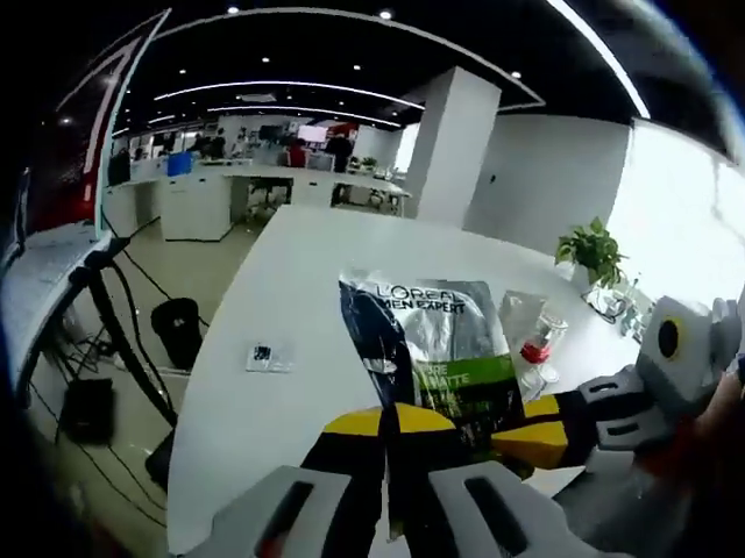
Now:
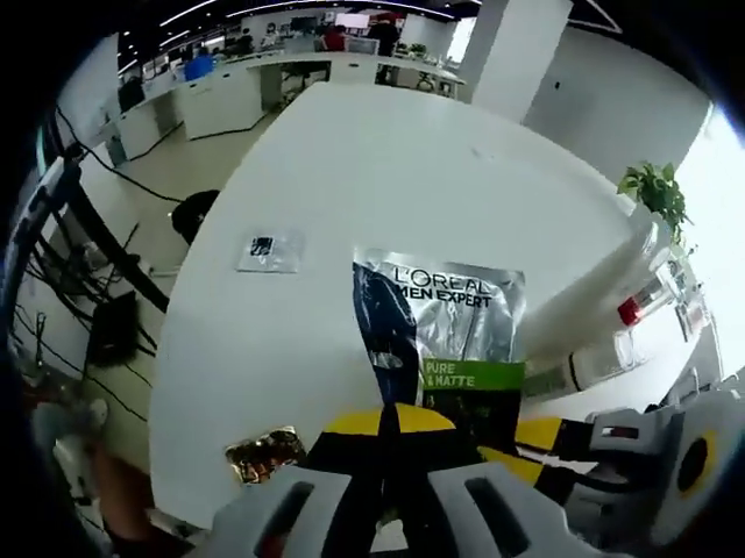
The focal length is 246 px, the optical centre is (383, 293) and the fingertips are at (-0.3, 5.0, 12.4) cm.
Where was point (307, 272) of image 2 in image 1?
[300, 372]
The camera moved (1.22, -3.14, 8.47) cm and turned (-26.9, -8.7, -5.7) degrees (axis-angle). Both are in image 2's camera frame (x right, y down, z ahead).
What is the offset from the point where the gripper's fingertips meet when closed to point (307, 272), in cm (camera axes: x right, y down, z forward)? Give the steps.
Match in image 1: (300, 372)
Lens distortion: too large to triangulate
Depth ≈ 22.3 cm
Right of the camera ≈ -7.1 cm
Down from the camera ≈ -1.9 cm
From the fingertips = (right, down, depth) − fingertips = (-7.1, -1.9, 22.3) − (-0.3, 5.0, 12.4) = (-6.8, -6.9, 9.9) cm
Between the fingers? no
